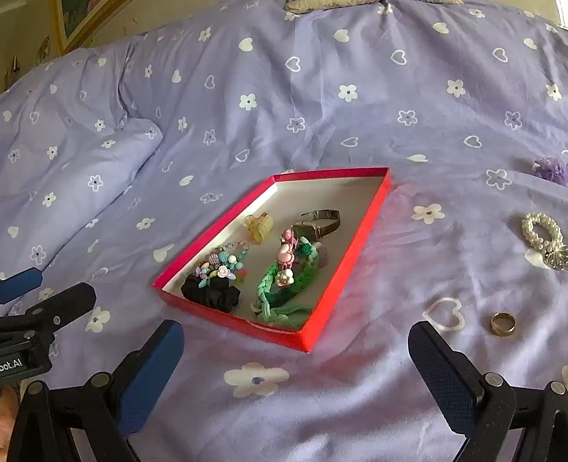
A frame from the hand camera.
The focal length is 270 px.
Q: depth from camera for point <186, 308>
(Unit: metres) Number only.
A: 0.265
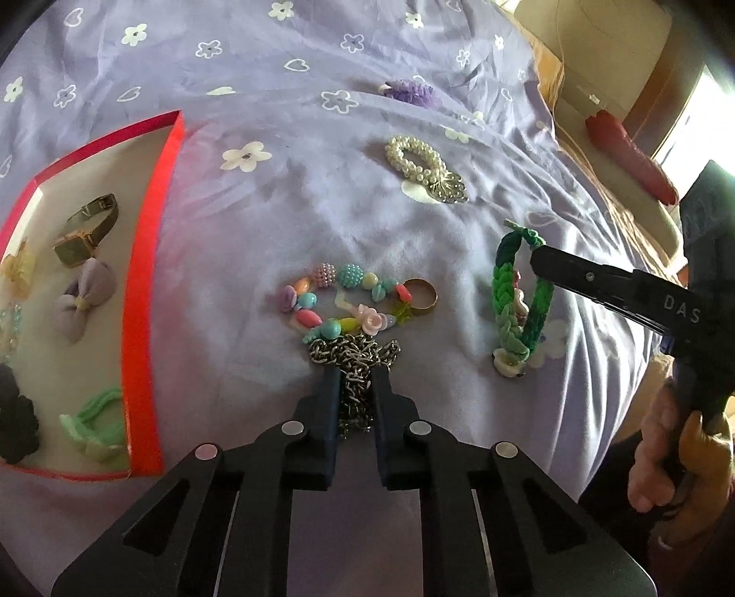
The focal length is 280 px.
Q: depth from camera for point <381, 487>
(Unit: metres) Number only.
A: 0.098
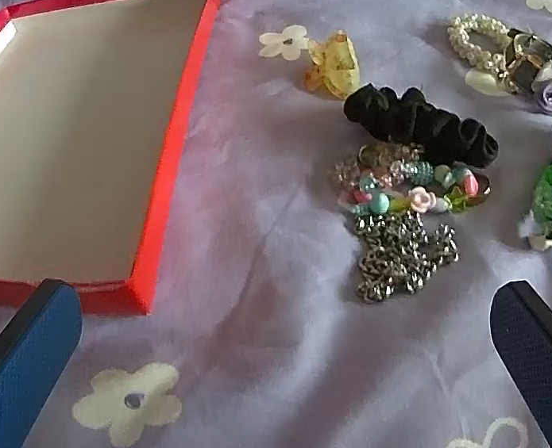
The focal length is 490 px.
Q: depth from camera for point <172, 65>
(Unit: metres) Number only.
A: 0.324
